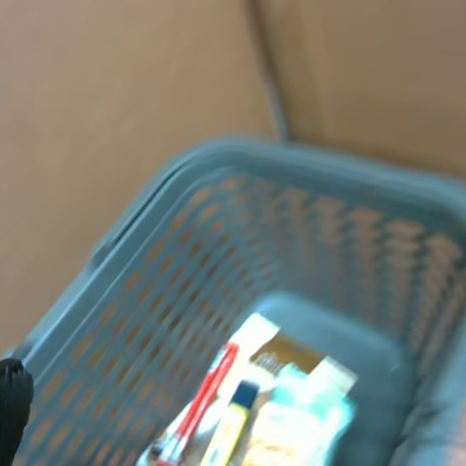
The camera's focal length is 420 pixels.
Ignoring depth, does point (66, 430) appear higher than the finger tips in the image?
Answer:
No.
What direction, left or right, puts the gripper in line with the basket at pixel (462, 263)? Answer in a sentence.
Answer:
To grasp the basket at pixel (462, 263), the jaws have to slide right.
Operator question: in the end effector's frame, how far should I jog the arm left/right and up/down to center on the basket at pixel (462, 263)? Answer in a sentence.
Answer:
It's 15.9 centimetres right and 8.2 centimetres down in the gripper's frame.
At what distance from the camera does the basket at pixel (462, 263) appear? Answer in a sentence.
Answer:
In this image, the depth of the basket at pixel (462, 263) is roughly 30.7 centimetres.
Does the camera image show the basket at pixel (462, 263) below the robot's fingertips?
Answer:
No.
